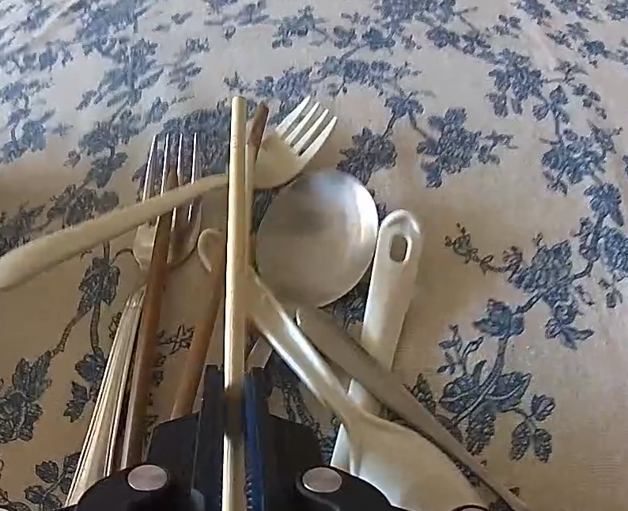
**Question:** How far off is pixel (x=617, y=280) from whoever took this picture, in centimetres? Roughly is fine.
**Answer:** 16

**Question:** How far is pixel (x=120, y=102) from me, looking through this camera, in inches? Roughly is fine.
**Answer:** 10

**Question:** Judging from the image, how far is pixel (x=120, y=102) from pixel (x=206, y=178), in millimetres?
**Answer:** 108

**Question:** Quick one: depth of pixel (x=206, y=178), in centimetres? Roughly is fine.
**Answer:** 19

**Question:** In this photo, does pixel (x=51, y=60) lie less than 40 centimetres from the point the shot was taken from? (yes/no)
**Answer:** Yes.

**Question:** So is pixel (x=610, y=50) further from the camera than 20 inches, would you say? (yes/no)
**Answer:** No.

